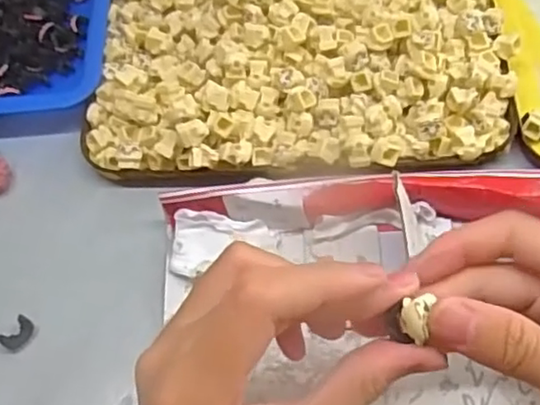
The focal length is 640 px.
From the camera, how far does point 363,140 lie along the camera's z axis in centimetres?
32.5

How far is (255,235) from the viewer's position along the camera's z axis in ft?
1.07

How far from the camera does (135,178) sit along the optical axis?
0.35 meters

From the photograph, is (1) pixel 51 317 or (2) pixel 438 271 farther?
(1) pixel 51 317

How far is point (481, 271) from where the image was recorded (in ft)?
0.76

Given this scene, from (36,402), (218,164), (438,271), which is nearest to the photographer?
(438,271)

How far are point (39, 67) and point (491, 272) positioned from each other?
0.962 ft

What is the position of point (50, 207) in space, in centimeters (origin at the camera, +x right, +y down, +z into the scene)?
(-11.9, 0.2, 35.6)

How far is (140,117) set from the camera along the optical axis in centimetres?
34.6

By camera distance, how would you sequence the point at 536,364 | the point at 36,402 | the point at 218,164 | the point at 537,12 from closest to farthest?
the point at 536,364 < the point at 36,402 < the point at 218,164 < the point at 537,12

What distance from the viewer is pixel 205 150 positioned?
0.33 m

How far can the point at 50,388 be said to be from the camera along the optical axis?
0.31 m

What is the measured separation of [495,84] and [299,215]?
0.430 feet

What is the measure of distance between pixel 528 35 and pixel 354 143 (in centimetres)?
14.5

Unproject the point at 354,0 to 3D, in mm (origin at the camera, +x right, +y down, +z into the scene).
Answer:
(49, -118, 364)

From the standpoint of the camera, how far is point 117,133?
35.8 centimetres

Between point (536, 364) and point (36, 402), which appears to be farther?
point (36, 402)

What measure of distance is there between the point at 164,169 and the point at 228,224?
0.166 feet

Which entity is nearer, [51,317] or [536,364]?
[536,364]

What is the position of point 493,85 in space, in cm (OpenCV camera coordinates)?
(12.2, -6.4, 34.0)

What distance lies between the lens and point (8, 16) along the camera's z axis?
40.6 cm

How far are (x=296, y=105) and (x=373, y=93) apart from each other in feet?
0.14
